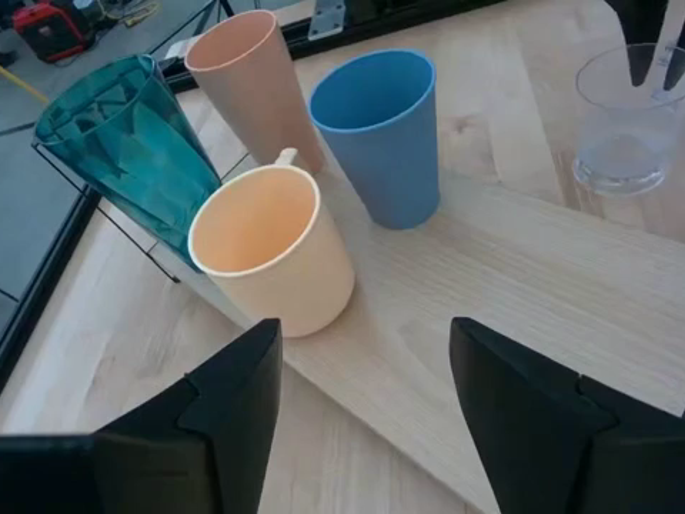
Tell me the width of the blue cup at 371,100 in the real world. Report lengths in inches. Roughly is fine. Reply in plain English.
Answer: The width across the blue cup at 371,100 works out to 3 inches.
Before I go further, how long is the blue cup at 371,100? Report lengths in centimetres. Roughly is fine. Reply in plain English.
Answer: The span of the blue cup at 371,100 along its longest direction is 11 centimetres.
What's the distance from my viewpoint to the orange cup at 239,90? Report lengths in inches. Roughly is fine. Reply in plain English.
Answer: From the lens, the orange cup at 239,90 is about 13 inches away.
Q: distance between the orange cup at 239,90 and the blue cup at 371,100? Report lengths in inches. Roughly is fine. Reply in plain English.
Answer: The distance separating the orange cup at 239,90 and the blue cup at 371,100 is roughly 4 inches.
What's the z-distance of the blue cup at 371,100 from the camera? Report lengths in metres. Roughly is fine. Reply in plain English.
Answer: The distance from the camera to the blue cup at 371,100 is 0.32 metres.
